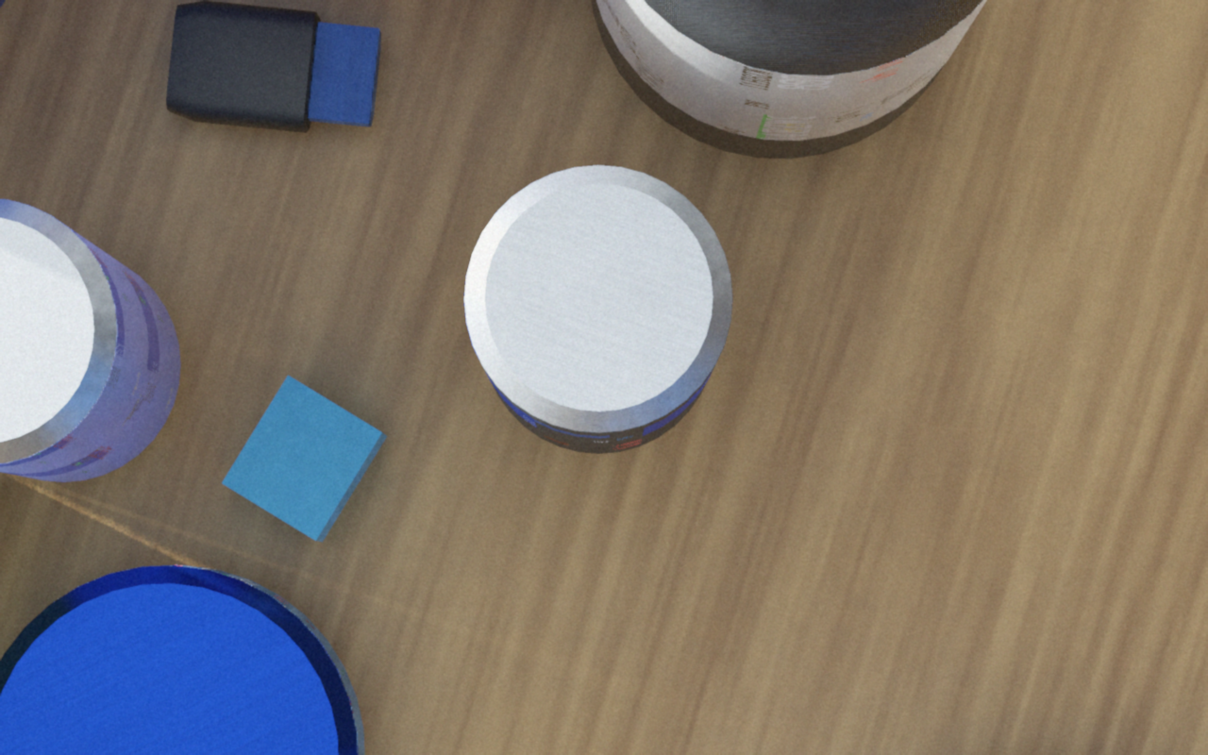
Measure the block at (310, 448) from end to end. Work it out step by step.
Real span ~ 2.8 cm
Opposite edges: (271, 512), (337, 405)
Apparent span = sqrt((337 - 271)**2 + (512 - 405)**2) = 126 px
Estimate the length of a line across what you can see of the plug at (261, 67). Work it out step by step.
Real span ~ 4.7 cm
Opposite edges: (170, 58), (376, 79)
Apparent span = sqrt((376 - 170)**2 + (79 - 58)**2) = 207 px
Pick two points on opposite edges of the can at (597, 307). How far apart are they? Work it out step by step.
Real span ~ 5.2 cm
Opposite edges: (476, 247), (713, 365)
Apparent span = sqrt((713 - 476)**2 + (365 - 247)**2) = 265 px
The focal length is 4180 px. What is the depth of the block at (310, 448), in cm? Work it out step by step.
Distance from the camera = focal length * real span / apparent span = 4180 * 2.8 / 126 = 92.9 cm
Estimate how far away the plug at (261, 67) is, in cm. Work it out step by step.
Distance from the camera = focal length * real span / apparent span = 4180 * 4.7 / 207 = 94.9 cm
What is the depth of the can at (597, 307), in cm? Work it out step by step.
Distance from the camera = focal length * real span / apparent span = 4180 * 5.2 / 265 = 82.0 cm
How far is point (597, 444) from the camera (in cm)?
88.8
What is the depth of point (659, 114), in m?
0.96
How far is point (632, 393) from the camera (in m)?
0.82
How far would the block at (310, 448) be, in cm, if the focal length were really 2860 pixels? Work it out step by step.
Distance from the camera = focal length * real span / apparent span = 2860 * 2.8 / 126 = 63.6 cm
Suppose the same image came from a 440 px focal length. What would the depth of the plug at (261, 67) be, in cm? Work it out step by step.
Distance from the camera = focal length * real span / apparent span = 440 * 4.7 / 207 = 10.0 cm
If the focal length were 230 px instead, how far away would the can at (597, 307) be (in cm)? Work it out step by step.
Distance from the camera = focal length * real span / apparent span = 230 * 5.2 / 265 = 4.5 cm
